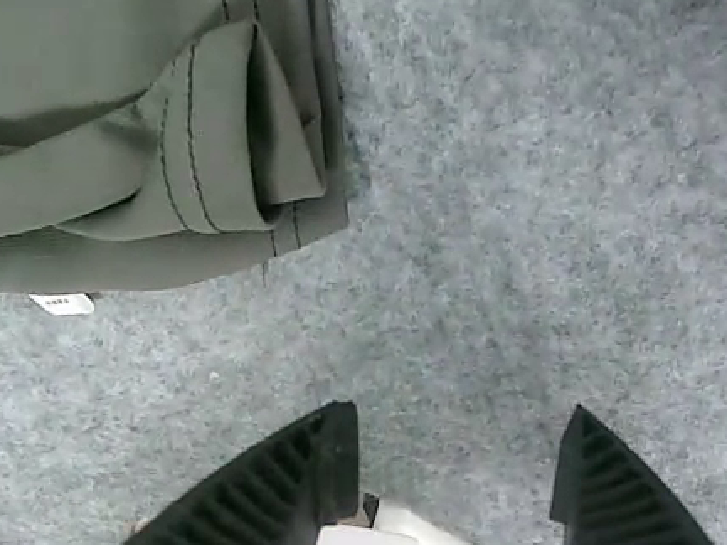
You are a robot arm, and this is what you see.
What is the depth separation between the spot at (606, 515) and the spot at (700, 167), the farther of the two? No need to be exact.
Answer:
8 cm.
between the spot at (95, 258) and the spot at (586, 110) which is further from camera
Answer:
The spot at (95, 258).
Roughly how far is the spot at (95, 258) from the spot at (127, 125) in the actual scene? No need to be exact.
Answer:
4 cm.
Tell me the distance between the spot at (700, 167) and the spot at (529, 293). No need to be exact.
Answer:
5 cm.
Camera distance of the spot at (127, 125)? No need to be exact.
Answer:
19 cm.
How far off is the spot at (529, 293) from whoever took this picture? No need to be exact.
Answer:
19 cm.
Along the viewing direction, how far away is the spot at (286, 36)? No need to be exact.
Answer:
18 cm.
